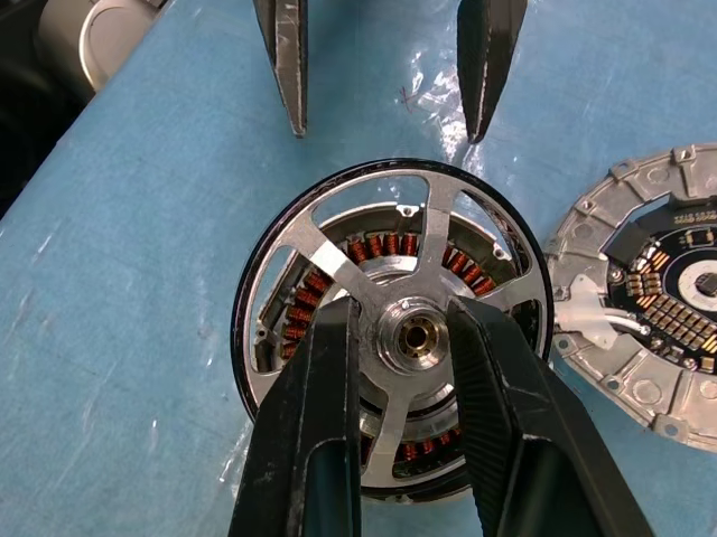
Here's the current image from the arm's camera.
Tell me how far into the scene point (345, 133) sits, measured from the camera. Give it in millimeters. about 202 mm
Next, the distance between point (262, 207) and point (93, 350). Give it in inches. about 3.4 in
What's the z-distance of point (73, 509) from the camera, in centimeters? about 15.7 cm
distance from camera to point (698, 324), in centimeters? about 13.1 cm
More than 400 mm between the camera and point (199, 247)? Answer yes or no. no
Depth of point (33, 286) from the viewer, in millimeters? about 176 mm
